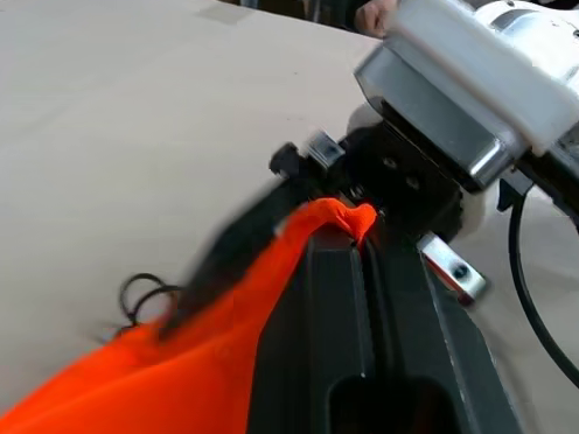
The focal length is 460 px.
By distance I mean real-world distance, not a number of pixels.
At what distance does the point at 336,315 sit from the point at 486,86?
0.070m

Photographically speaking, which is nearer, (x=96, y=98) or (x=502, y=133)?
(x=502, y=133)

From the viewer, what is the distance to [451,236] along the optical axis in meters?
0.144

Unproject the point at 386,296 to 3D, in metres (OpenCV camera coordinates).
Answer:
(0.014, 0.012, 0.067)

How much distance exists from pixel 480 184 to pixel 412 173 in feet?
0.071

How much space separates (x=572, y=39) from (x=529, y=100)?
9.5 cm

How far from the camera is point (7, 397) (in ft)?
0.533

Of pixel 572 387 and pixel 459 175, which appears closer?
pixel 459 175

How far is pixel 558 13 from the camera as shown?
17.2 centimetres

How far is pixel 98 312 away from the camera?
19.7 cm

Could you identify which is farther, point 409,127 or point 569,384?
point 569,384

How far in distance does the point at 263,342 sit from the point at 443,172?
7.4cm

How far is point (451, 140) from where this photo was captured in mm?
109

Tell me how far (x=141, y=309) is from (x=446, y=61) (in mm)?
158

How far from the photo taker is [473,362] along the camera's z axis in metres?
0.061

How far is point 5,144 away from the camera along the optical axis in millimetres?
284

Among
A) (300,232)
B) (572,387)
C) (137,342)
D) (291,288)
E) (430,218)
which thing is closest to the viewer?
(291,288)

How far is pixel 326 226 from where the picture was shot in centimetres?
9.4

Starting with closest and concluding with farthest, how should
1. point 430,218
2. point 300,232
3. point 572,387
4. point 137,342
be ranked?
point 300,232 → point 430,218 → point 137,342 → point 572,387

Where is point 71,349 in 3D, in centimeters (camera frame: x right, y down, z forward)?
(-8.4, 5.1, 18.1)

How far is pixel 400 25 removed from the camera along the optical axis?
0.354ft

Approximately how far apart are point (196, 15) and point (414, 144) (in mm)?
538

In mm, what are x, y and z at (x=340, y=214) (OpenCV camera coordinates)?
(11, -1, 95)
